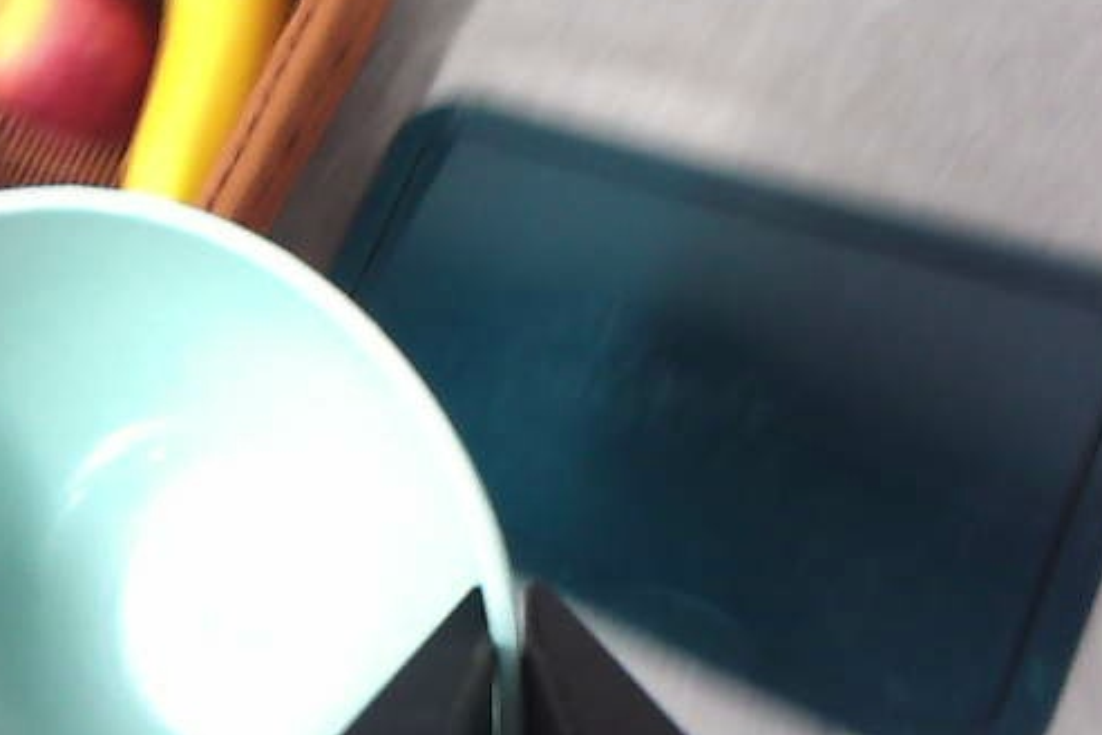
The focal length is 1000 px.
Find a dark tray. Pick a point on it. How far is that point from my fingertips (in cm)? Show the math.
Where the fingertips would meet: pixel (513, 618), depth ≈ 12.3 cm
Dark tray: pixel (828, 441), depth ≈ 31.3 cm
Ahead = object depth - fingertip depth = 31.3 - 12.3 = 19.0 cm
Right of the fingertips ≈ 9.9 cm
Down from the fingertips ≈ -1.0 cm
Distance = sqrt(ahead^2 + right^2 + down^2) = sqrt(19.0^2 + 9.9^2 + (-1.0)^2) = 21.4 cm
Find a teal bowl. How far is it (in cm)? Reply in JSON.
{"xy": [126, 508], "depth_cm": 17.1}
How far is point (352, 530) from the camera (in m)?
0.163
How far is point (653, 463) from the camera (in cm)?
32.7
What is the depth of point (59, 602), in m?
0.170
